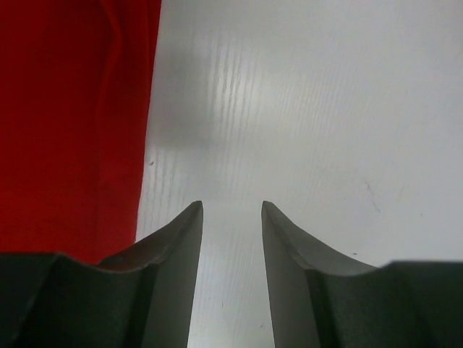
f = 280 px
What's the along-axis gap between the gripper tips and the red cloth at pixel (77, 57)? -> about 0.074 m
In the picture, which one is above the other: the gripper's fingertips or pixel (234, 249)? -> the gripper's fingertips
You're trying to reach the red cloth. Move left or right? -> left
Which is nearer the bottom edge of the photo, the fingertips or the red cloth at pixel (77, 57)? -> the fingertips
